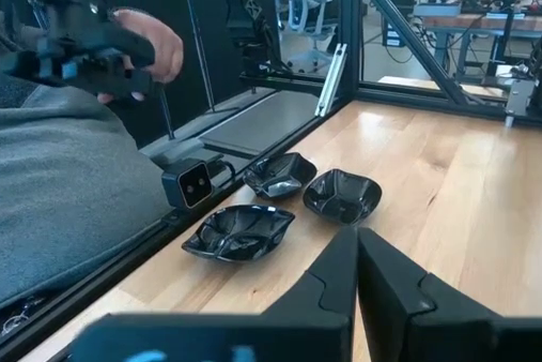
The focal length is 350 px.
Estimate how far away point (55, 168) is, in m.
0.520
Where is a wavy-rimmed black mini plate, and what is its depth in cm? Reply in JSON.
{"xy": [242, 231], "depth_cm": 34.7}
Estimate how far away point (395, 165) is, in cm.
49.2
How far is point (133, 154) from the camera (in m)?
0.641
